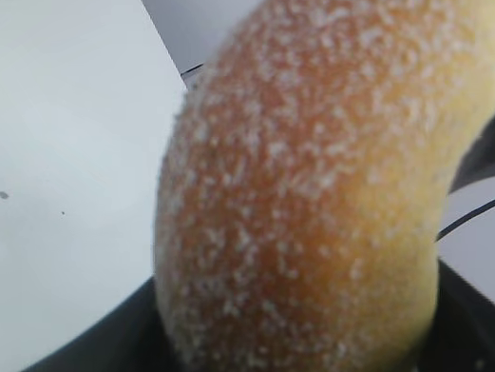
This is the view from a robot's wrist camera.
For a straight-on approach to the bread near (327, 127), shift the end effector 0.1 inches right and 2.1 inches up.
